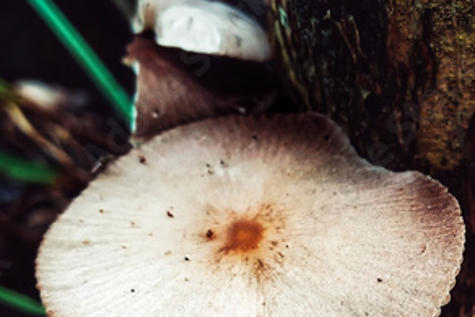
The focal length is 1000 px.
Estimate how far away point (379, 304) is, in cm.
10.2
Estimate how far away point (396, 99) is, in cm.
10.9
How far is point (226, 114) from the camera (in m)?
0.120
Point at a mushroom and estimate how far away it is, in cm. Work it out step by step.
Position in the image: (249, 257)
Opposite edges: (38, 273), (461, 244)
Size in pixels = sqrt((461 - 38)**2 + (273 - 244)**2) = 424 px
Physical size ~ 4.5 cm
Distance = focal length * physical size / size in pixels = 1000 * 4.5 / 424 = 10.6 cm
